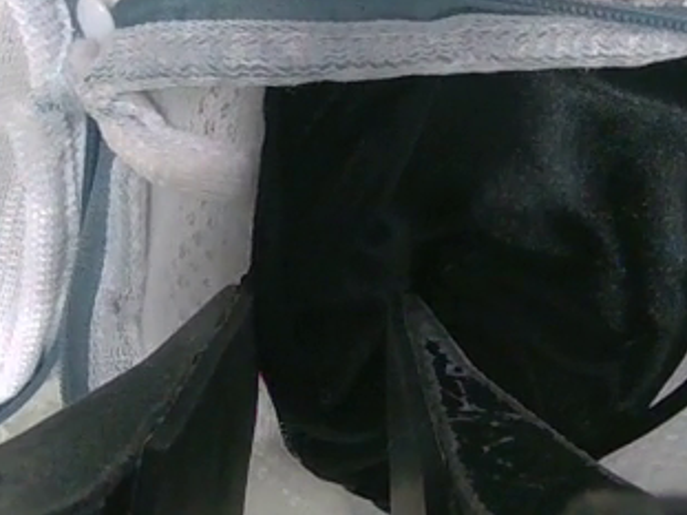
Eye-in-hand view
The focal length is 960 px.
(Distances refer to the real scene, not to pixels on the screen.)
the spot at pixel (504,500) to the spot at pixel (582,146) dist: 0.114m
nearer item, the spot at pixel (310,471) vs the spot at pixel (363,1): the spot at pixel (363,1)
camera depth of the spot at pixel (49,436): 0.090m
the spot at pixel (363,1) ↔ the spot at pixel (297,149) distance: 0.038m
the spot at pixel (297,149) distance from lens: 0.153m
